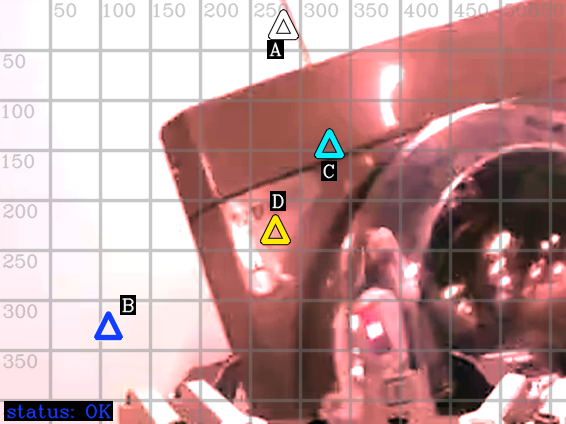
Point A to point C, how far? about 117 cm
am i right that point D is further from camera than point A no
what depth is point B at about 143 cm
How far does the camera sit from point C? about 71 cm
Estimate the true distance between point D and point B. about 90 cm
